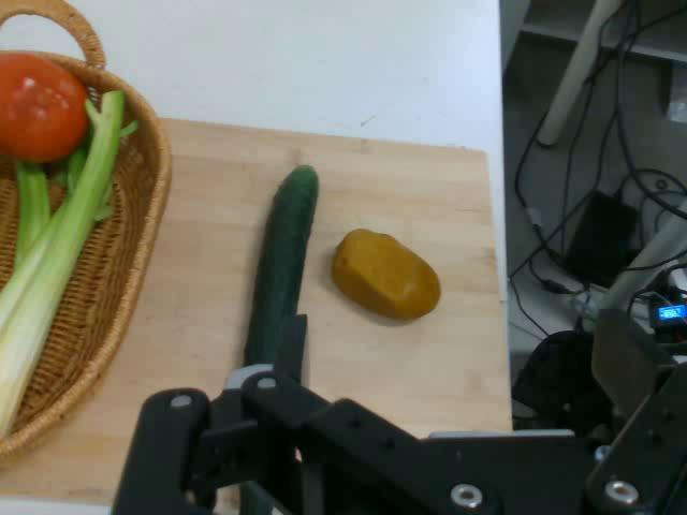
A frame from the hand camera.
Q1. what is distance of the spot at pixel column 192, row 365 to the camera
Reply in plain English.
A1. The spot at pixel column 192, row 365 is at a depth of 50.2 centimeters.

Q2. What's the distance to the celery stalk seen at column 55, row 259 from the camera position? Reply in plain English.
A2. The distance between the lens and the celery stalk seen at column 55, row 259 is 47.7 centimeters.

Q3. Determine whether the spot at pixel column 58, row 486 is positioned farther from the camera than the tomato seen at column 39, row 104. Reply YES or NO.
A3. NO.

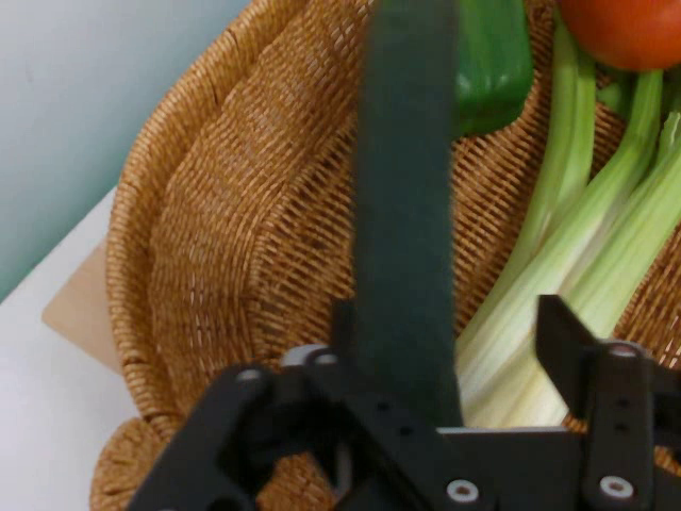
Q4. what is distance of the cucumber seen at column 404, row 160 to the camera
Reply in plain English.
A4. The cucumber seen at column 404, row 160 is at a depth of 18.6 centimeters.

Q5. What's the distance to the spot at pixel column 476, row 407 from the camera position? Reply in plain English.
A5. The distance between the lens and the spot at pixel column 476, row 407 is 24.2 centimeters.

Q6. Determine whether the spot at pixel column 208, row 138 is positioned farther from the camera than the spot at pixel column 574, row 65. Reply YES or NO.
A6. NO.

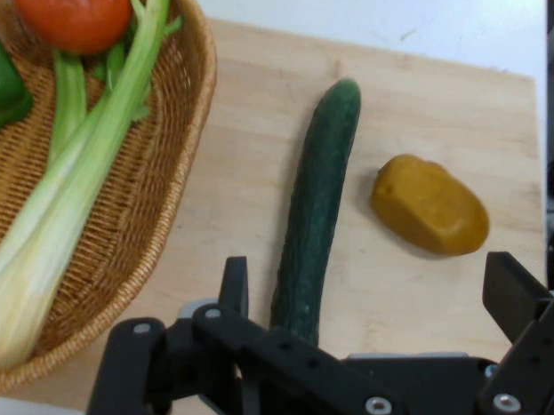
Q7. what is distance of the spot at pixel column 56, row 43 to the camera
Reply in plain English.
A7. The spot at pixel column 56, row 43 is at a depth of 42.2 centimeters.

Q8. What's the distance to the spot at pixel column 239, row 351 from the camera position? Reply in plain English.
A8. The distance between the lens and the spot at pixel column 239, row 351 is 12.1 centimeters.

Q9. Determine whether the spot at pixel column 471, row 148 is positioned farther from the camera than the tomato seen at column 73, row 16. Reply YES or NO.
A9. YES.

